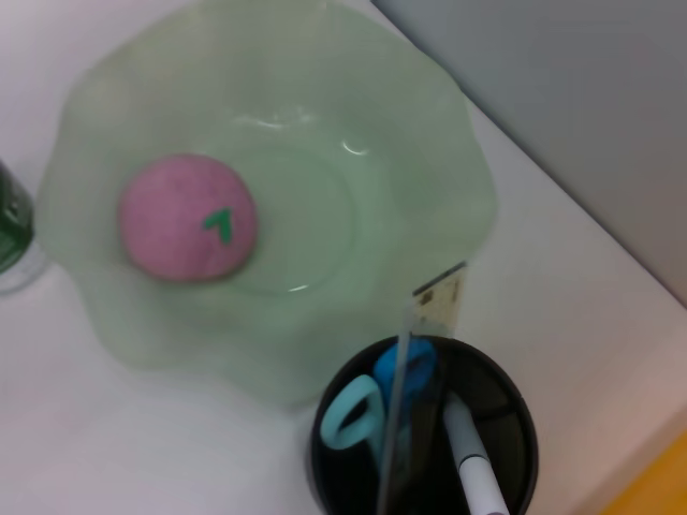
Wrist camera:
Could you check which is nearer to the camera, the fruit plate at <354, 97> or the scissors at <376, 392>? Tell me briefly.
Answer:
Should be the scissors.
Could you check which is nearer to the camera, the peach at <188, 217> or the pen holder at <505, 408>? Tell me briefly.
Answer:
Should be the pen holder.
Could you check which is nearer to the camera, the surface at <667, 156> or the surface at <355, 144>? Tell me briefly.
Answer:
Should be the surface at <667, 156>.
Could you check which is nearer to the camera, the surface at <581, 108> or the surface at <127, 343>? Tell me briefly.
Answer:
Should be the surface at <127, 343>.
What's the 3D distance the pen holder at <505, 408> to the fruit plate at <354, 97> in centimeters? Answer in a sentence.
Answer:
My estimate is 20.0 cm.
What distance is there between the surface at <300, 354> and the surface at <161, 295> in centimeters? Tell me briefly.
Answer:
7.7 cm or so.
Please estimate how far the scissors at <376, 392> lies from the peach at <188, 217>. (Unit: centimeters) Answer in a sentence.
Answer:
My estimate is 12.9 cm.
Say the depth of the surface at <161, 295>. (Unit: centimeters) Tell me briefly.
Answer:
Around 33.4 cm.
